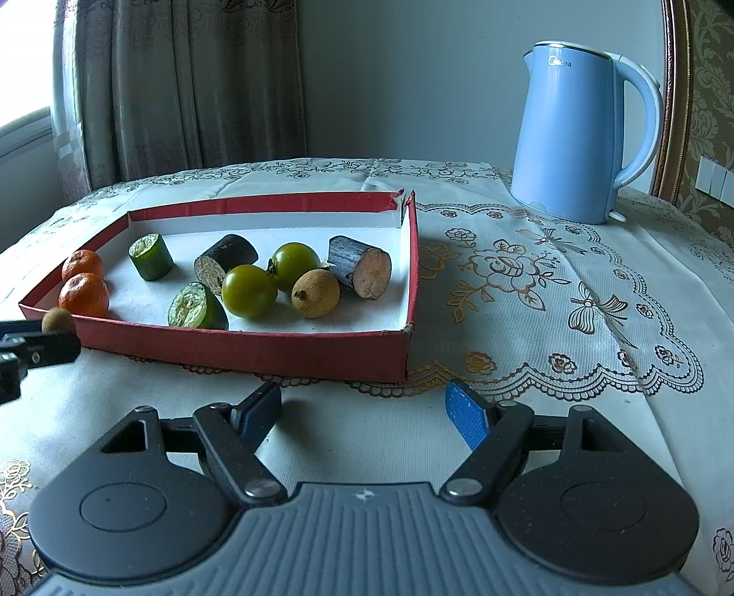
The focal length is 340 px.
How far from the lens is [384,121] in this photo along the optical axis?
104.6 centimetres

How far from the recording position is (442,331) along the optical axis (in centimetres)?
20.2

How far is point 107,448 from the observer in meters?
0.063

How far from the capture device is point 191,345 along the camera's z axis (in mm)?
159

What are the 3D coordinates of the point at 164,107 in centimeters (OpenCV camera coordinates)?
(-54.1, -53.9, 70.4)

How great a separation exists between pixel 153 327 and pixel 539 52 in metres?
0.482

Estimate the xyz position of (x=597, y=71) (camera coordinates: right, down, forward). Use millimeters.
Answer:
(268, -269, 257)

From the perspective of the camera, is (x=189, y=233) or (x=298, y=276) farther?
(x=189, y=233)

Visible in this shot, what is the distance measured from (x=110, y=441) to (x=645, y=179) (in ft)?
3.312

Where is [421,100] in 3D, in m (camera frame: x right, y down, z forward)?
(0.185, -0.659, 0.953)

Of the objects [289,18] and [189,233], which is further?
[289,18]

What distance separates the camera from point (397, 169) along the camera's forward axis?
511 mm

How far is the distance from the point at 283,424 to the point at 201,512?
0.106 m

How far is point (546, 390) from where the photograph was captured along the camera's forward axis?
6.34 inches

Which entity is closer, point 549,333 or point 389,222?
point 549,333

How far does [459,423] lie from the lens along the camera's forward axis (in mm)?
126

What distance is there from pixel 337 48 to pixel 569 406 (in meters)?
1.272

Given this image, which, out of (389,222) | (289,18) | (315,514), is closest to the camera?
(315,514)

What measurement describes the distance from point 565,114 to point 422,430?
388mm

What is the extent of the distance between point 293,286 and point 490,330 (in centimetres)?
12.7

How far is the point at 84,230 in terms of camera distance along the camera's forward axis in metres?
0.386

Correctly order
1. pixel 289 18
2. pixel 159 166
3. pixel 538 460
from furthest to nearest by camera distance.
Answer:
pixel 289 18, pixel 159 166, pixel 538 460

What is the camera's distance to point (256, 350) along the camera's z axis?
15.6 centimetres
